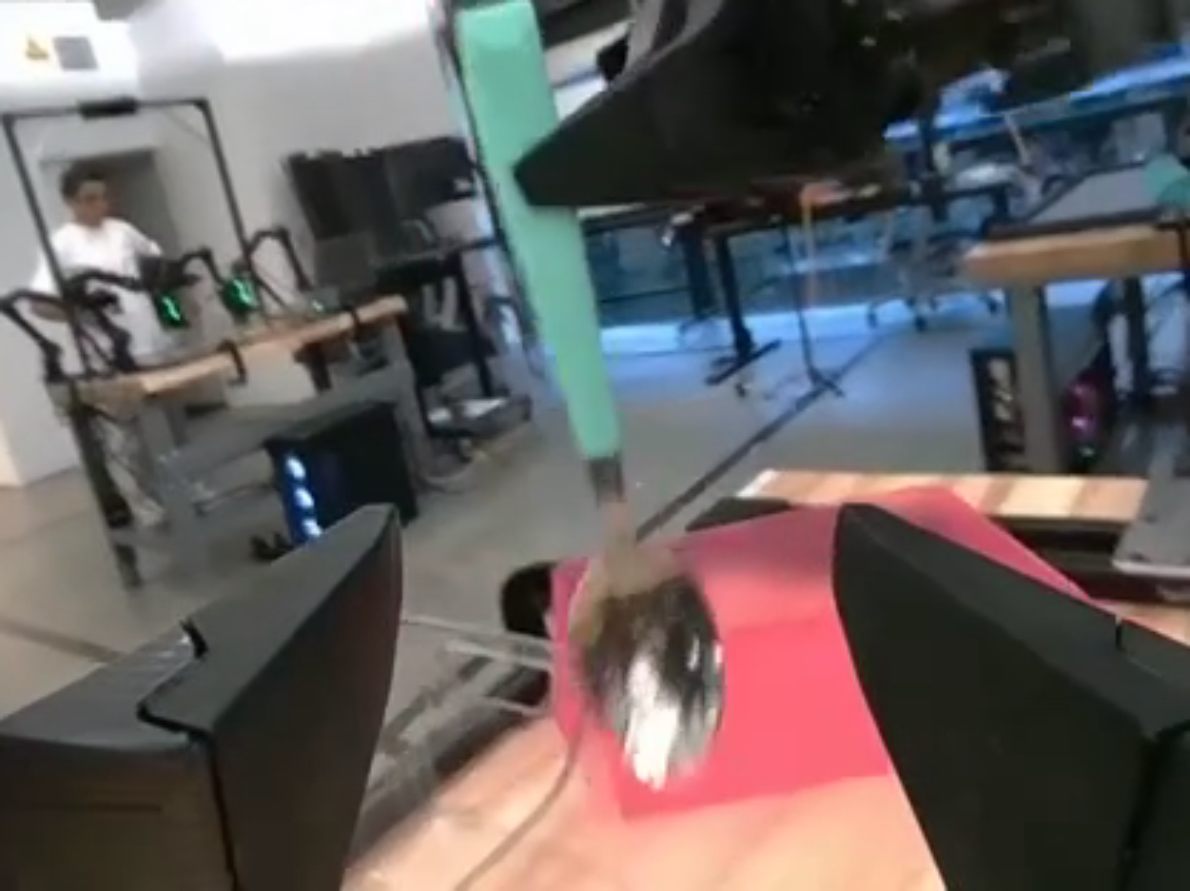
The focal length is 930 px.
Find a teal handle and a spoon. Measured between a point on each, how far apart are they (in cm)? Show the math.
Teal handle: pixel (500, 35), depth ≈ 20.0 cm
Spoon: pixel (672, 672), depth ≈ 18.7 cm
Gap across the image ≈ 13.9 cm
Depth gap = 20.0 - 18.7 = 1.3 cm
Straight-line distance = √(gap across the image² + depth gap²) = √(13.9² + 1.3²) = 14.0 cm
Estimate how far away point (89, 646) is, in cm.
313.8
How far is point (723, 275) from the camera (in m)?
4.640
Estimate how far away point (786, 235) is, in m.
4.516
